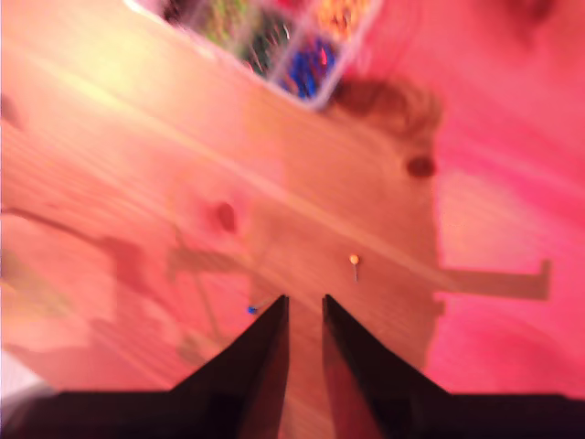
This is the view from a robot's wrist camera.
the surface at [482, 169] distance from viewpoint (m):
0.186
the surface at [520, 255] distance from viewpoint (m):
0.184
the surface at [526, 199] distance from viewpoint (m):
0.182
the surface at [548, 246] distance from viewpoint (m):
0.181
